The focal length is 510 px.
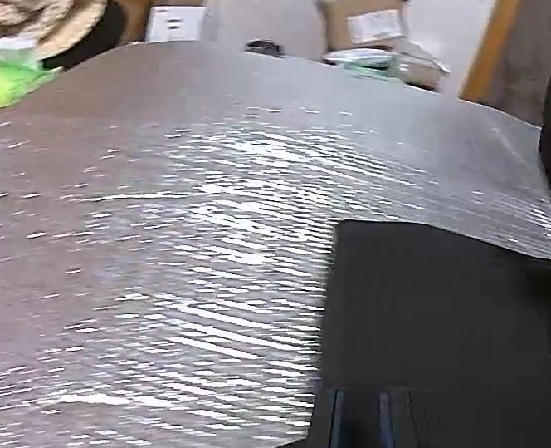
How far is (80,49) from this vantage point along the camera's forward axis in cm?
76.5

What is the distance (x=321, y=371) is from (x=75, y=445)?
0.11m

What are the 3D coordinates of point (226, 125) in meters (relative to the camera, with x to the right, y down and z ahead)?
(-0.041, -0.080, 0.416)

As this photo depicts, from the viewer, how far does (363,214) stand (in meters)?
0.33

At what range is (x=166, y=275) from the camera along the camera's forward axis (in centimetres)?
25.0

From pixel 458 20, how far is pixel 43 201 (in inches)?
53.03

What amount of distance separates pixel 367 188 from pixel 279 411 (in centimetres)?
21.2

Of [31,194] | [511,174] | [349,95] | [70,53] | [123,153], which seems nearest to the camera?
[31,194]

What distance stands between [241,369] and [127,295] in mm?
67

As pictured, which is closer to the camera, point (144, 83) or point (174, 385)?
point (174, 385)

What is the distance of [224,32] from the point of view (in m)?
1.47

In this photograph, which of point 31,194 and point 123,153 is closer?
point 31,194

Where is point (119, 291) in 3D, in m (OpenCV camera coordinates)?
(-0.075, 0.031, 0.235)

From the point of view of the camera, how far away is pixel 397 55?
4.000 feet

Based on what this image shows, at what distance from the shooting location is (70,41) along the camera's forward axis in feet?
2.43

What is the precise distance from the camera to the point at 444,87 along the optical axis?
1.43m

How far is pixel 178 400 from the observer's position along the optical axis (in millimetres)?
190

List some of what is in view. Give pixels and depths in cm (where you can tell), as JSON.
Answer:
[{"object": "silver quilted table", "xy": [57, 283], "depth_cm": 23.1}, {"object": "black garment", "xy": [480, 317]}]
